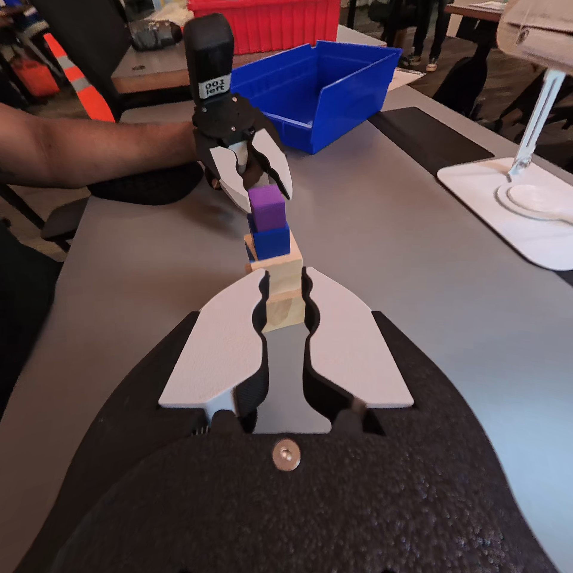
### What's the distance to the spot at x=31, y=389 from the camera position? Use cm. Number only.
21.8

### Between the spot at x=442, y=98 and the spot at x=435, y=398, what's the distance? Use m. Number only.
2.784

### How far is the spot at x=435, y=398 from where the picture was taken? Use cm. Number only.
6.4

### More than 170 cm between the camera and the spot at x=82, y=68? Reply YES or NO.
NO

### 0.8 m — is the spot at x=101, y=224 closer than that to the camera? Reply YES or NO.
YES

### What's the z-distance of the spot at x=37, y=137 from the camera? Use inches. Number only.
13.5

